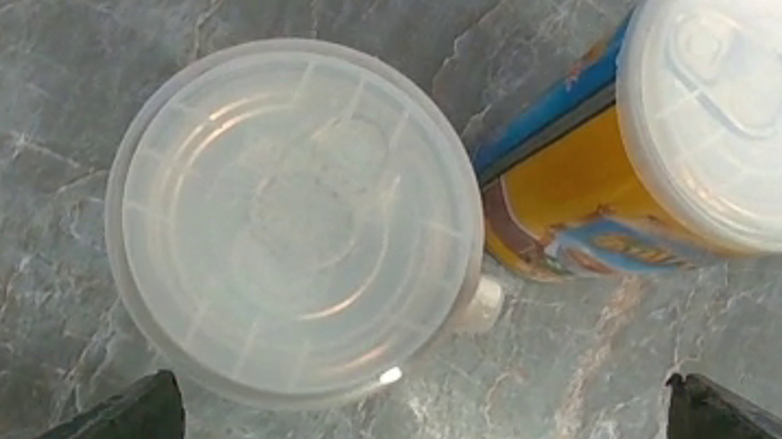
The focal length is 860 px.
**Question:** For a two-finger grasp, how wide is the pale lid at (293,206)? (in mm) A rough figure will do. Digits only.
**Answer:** 64

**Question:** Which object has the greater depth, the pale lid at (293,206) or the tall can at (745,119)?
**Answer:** tall can

